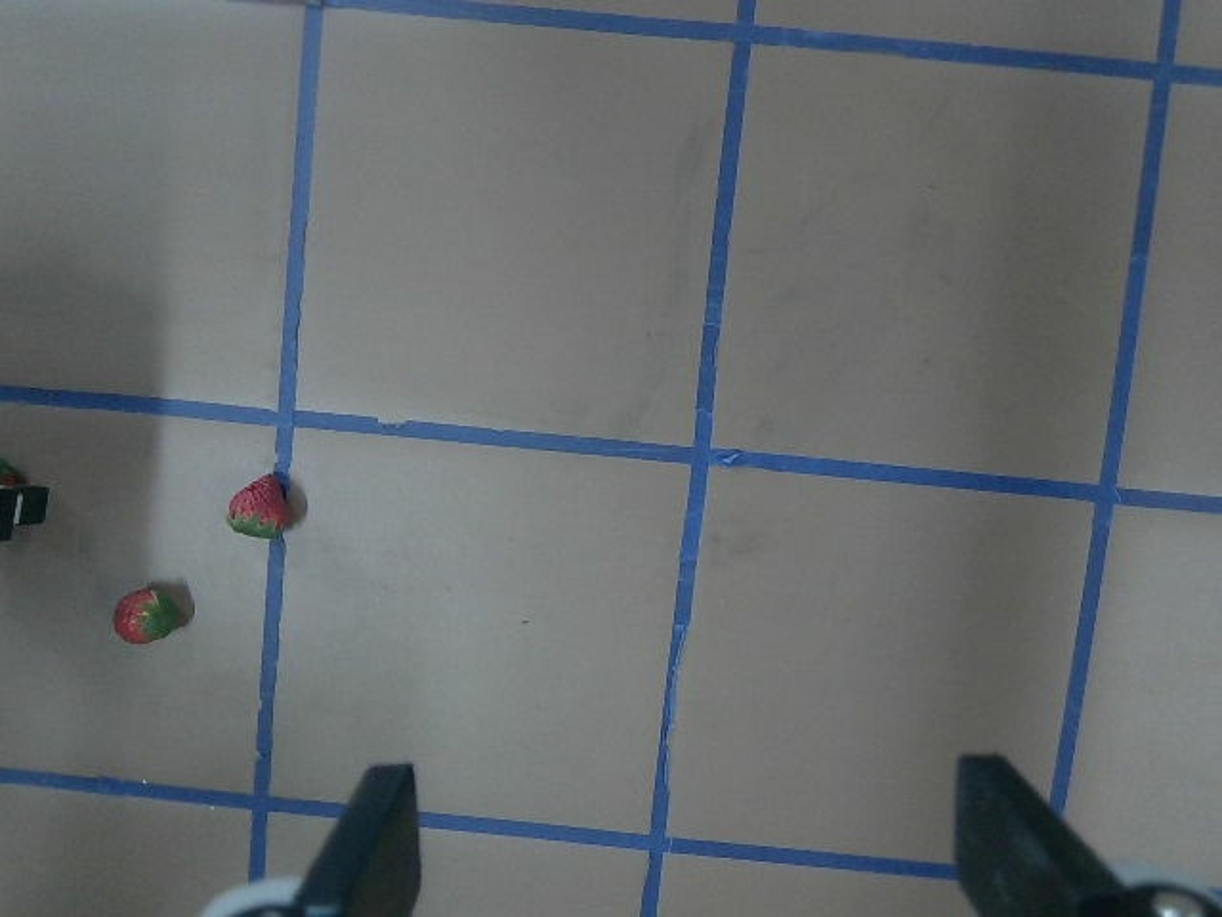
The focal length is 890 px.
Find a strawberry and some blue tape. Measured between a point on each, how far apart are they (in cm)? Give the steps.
Strawberry: at (256, 507), depth ~ 49.3 cm
Blue tape: at (1159, 96), depth ~ 49.1 cm
Offset across the image ~ 55.2 cm
Depth offset = 49.3 - 49.1 = 0.2 cm
Total distance = sqrt(offset across the image**2 + depth offset**2) = sqrt(55.2**2 + 0.2**2) = 55.2 cm
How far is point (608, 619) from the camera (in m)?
0.523
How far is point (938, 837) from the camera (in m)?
0.532
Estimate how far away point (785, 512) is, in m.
0.516
